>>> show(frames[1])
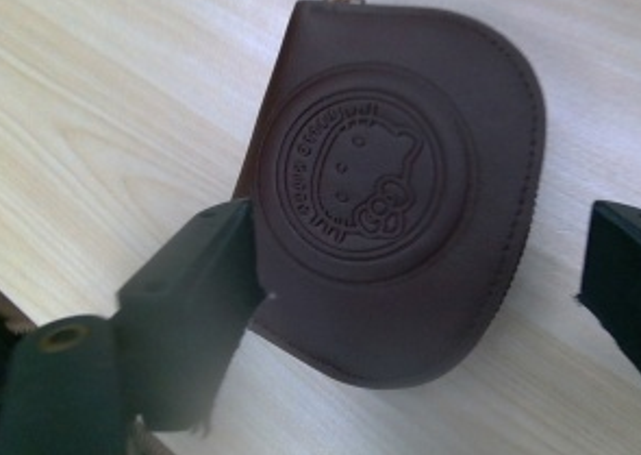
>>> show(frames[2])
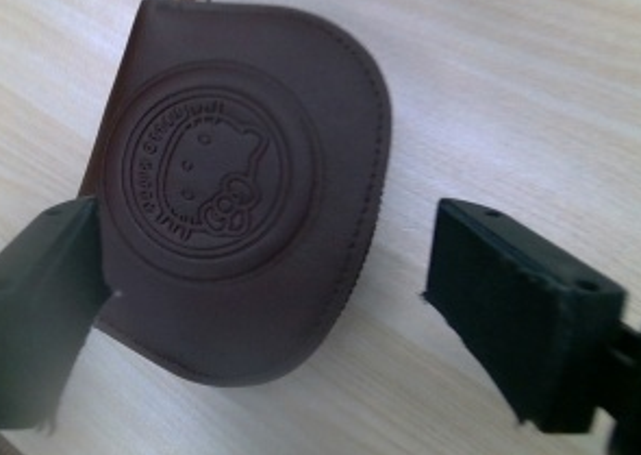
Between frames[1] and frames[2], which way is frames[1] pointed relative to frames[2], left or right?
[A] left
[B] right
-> A
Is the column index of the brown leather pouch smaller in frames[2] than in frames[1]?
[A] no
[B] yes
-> B
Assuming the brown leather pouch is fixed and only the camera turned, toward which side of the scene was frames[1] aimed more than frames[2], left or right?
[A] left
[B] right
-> A
